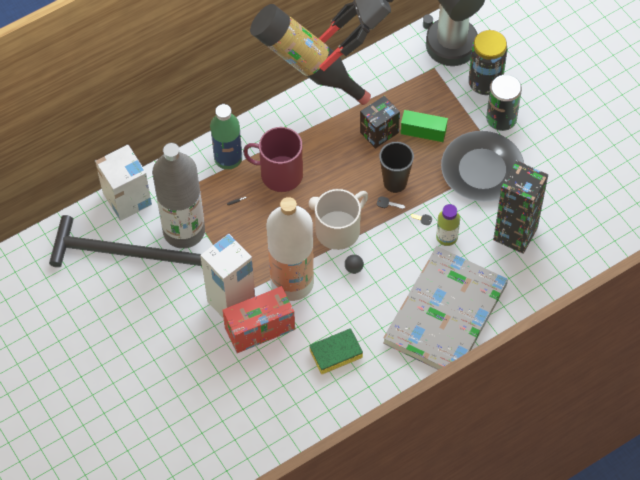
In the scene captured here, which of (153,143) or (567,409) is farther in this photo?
(153,143)

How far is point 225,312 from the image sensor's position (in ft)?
11.223

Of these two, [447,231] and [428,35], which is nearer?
[447,231]

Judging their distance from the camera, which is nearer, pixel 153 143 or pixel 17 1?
pixel 153 143

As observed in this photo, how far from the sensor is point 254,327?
3.405m

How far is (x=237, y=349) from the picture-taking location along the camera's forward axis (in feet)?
11.328

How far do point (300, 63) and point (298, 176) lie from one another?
239 mm

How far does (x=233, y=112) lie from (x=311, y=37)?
33.68 inches

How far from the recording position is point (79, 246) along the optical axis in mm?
3568

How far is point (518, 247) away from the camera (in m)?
3.559

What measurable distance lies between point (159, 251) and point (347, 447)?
755 millimetres

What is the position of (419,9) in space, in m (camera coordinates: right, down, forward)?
(0.256, -0.594, 4.502)

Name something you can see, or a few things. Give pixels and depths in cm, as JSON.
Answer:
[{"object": "bottle", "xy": [303, 51], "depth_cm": 353.5}, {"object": "ball", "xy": [354, 264], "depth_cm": 352.2}]

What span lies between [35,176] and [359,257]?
95.2 cm

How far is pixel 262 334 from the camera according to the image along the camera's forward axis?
3.445 m

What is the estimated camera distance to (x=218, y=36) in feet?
13.368

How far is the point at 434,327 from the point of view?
3.464m

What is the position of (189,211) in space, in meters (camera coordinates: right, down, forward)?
(-0.259, -0.057, 3.466)
